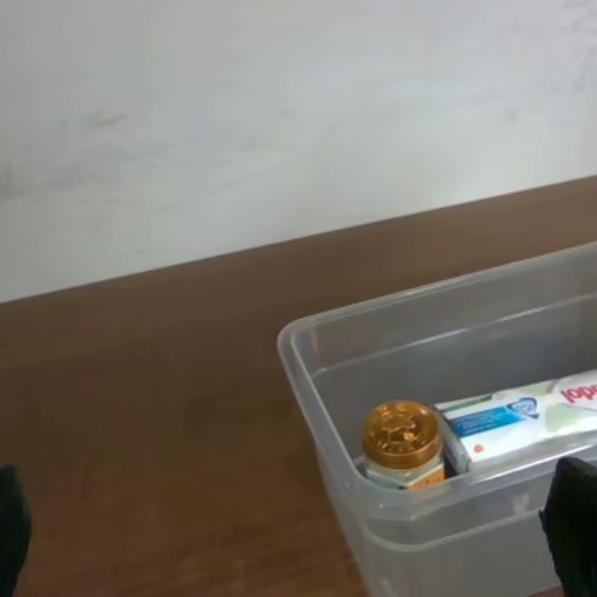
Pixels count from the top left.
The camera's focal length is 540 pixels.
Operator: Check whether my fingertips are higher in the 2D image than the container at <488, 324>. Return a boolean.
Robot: False.
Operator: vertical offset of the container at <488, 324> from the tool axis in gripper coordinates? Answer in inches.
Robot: The up/down offset of the container at <488, 324> from the tool axis, in the gripper's frame, is 3.2 inches down.
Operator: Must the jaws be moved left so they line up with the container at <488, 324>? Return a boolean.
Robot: false
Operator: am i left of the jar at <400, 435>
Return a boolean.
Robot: true
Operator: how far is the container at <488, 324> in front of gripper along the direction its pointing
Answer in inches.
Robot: The forward distance from the fingertips along the gripper's axis to the container at <488, 324> is 8.2 inches.
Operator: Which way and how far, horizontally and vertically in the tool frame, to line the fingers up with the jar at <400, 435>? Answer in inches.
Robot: The in-plane displacement from the gripper axis to the jar at <400, 435> amounts to 2.1 inches right and 4.3 inches down.
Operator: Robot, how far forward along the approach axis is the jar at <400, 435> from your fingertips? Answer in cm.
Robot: Only counting the approach direction, the jar at <400, 435> is forward of the fingertip plane by 14.4 centimeters.
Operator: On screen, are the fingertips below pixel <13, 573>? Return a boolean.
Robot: False.
